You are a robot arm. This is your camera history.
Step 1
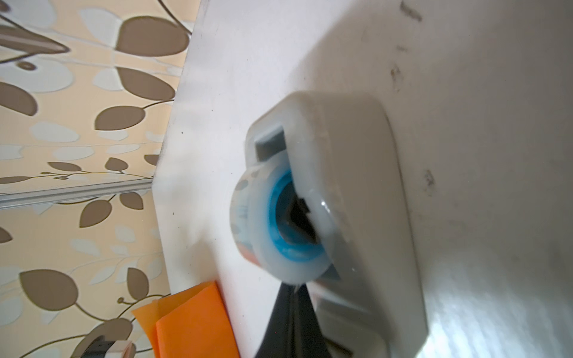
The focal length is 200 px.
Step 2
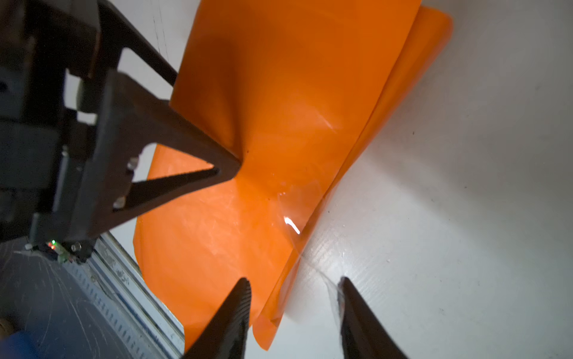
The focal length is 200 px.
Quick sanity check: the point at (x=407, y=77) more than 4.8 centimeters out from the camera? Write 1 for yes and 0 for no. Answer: 1
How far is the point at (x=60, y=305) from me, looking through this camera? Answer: ~37.1 centimeters
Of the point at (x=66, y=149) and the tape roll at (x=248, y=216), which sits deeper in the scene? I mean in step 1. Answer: The point at (x=66, y=149)
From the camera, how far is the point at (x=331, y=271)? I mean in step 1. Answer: ~8.7 centimeters
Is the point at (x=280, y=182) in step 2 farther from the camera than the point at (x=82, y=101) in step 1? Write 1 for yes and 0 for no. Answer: 0
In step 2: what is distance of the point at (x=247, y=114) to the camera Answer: ~12.7 centimeters
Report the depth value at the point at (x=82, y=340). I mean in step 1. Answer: ~58.9 centimeters
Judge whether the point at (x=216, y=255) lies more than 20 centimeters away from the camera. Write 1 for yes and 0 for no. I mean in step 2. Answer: 0
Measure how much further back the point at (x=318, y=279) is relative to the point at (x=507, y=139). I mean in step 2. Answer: ~5.9 centimeters
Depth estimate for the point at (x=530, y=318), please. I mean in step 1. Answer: ~6.9 centimeters
